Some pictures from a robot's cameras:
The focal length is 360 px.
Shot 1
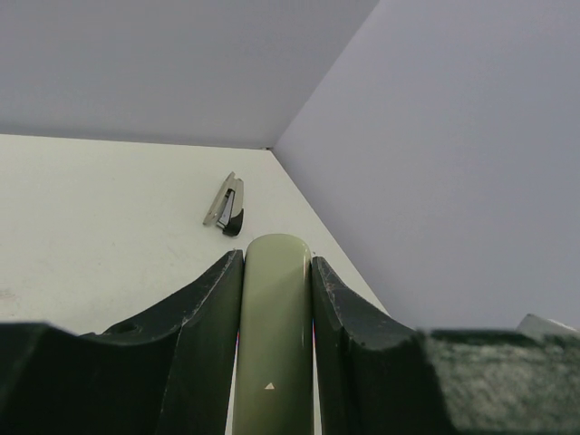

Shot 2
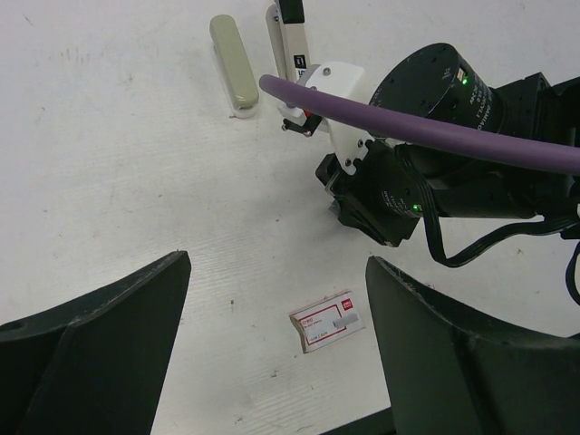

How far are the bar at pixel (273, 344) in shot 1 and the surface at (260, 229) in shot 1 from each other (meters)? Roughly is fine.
0.58 meters

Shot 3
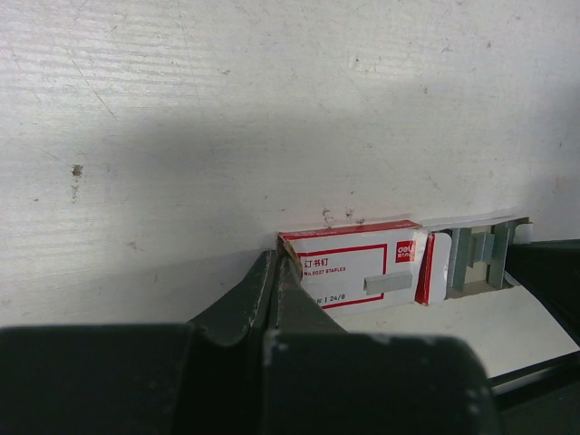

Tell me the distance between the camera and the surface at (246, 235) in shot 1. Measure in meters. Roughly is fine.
0.67 meters

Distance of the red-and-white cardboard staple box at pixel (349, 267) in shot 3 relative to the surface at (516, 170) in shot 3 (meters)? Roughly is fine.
0.11 meters

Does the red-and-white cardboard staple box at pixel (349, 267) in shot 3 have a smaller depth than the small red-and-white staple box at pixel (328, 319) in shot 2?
Yes

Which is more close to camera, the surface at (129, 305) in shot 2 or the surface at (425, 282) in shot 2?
The surface at (129, 305) in shot 2

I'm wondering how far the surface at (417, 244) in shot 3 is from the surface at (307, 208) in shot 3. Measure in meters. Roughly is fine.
0.05 meters

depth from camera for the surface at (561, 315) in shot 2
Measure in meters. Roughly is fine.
0.41 meters

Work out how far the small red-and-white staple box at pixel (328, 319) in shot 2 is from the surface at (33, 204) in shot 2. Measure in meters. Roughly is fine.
0.31 meters

